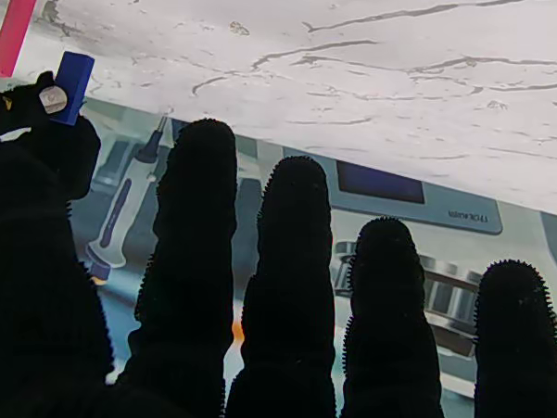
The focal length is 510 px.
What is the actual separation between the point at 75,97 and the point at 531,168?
0.939 feet

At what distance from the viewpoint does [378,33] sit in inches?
6.76

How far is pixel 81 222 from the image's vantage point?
0.865m

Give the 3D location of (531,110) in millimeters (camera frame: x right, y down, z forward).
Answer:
(105, -41, 204)

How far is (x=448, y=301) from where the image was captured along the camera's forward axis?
0.691 meters

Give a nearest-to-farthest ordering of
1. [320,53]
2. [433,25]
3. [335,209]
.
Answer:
1. [433,25]
2. [320,53]
3. [335,209]

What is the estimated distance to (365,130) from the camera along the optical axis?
36.0 cm

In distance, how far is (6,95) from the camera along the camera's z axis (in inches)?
11.01

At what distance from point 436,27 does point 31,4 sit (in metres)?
0.208

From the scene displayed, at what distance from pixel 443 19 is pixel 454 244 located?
596mm

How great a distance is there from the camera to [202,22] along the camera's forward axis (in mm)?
219

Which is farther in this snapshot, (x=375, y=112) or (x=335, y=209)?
(x=335, y=209)

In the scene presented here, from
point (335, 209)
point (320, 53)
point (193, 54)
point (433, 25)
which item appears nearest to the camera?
point (433, 25)

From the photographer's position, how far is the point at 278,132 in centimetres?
49.8

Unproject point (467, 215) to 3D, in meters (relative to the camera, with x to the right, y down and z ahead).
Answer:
(0.264, 0.009, 0.699)

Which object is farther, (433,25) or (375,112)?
(375,112)

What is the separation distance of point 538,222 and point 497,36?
60.2 centimetres

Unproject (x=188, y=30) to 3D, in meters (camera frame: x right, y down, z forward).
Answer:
(-0.042, -0.084, 0.236)

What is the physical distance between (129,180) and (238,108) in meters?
0.473

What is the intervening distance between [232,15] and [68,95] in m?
0.150

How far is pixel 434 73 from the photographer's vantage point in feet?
0.639

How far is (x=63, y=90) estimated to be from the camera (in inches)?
11.77
